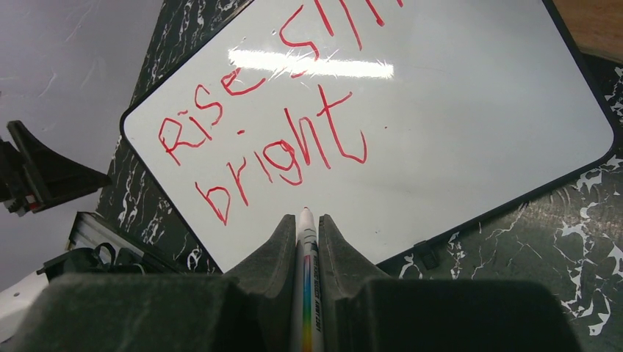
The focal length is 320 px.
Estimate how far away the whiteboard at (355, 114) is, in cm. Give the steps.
Actual size ≈ 41.2 cm
Endpoints: (170, 200), (554, 22)
Size in pixels = √((554 − 170)² + (200 − 22)²) = 423 px
Distance = focal length × actual size / size in pixels = 320 × 41.2 / 423 = 31.2 cm
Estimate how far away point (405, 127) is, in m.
0.298
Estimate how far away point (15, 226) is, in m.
0.672
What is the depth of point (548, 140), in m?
0.274
